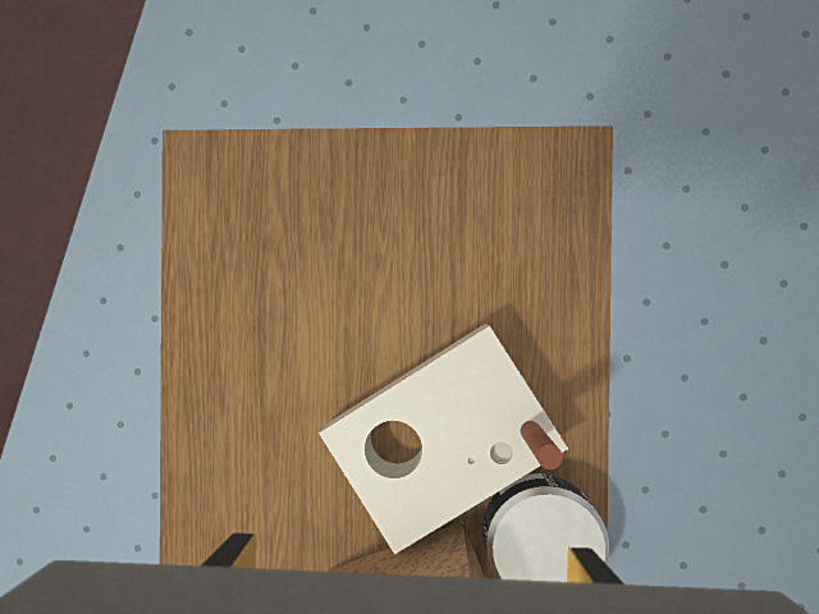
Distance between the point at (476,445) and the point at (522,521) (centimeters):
6.0
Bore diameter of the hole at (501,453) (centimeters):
1.6
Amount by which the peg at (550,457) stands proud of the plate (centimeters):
5.7
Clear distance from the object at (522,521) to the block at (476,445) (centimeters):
0.9
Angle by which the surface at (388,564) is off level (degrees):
90
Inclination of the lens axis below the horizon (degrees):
87
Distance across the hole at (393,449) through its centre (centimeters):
4.1
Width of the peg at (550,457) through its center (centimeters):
1.4
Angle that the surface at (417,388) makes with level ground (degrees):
0
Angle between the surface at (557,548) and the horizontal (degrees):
0
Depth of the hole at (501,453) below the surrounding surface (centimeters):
0.6
